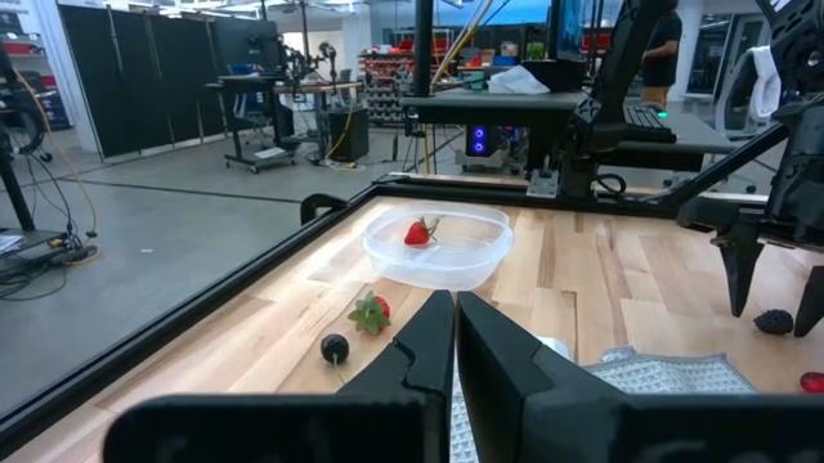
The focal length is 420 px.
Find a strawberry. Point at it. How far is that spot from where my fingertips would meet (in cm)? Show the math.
Where the fingertips would meet: at (454, 308), depth ≈ 11.0 cm
Strawberry: at (370, 314), depth ≈ 39.8 cm
Ahead = object depth - fingertip depth = 39.8 - 11.0 = 28.8 cm
Right of the fingertips ≈ -5.4 cm
Down from the fingertips ≈ 5.6 cm
Total distance = √(ahead² + right² + down²) = √(28.8² + (-5.4)² + 5.6²) = 29.8 cm
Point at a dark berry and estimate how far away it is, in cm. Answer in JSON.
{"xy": [774, 322], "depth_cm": 38.9}
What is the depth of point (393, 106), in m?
4.503
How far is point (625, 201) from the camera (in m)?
0.688
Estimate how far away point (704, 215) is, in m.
0.391
